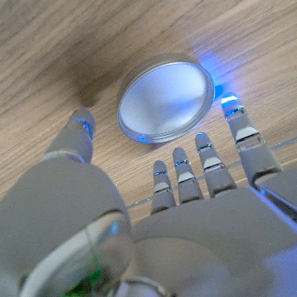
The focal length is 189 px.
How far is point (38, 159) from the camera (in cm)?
20.0
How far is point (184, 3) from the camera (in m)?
0.11
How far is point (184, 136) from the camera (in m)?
0.22
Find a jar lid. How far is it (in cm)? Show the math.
Pixel: (166, 98)
Edges: (120, 127), (205, 70)
Apparent span = √((205 - 120)² + (127 - 70)²) = 102 px
Physical span ≈ 8.3 cm
Distance = focal length × physical span / apparent span = 189 × 8.3 / 102 = 15.4 cm
